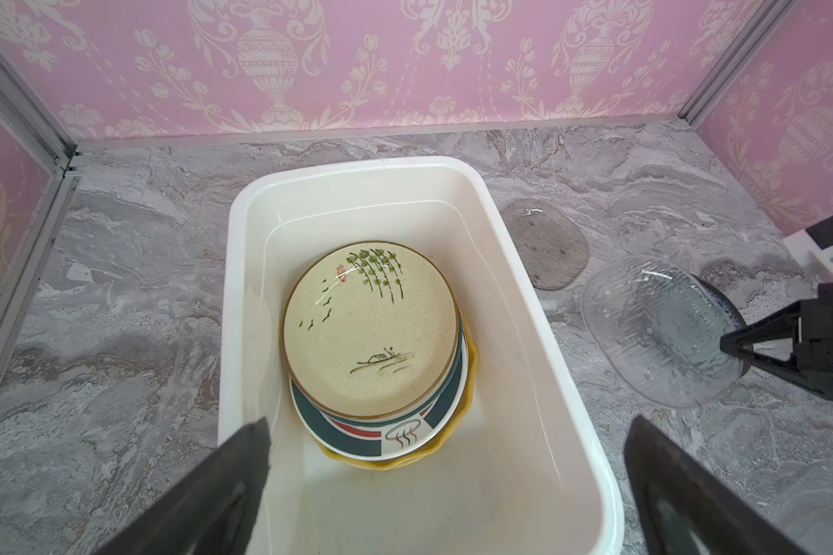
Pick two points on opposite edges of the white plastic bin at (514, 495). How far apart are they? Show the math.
True span: about 23.9 cm
Opposite edges: (221, 359), (562, 359)
Span in the image = 562 - 221 = 341 px
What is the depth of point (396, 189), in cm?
38.2
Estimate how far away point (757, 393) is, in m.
0.481
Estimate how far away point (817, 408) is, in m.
0.482
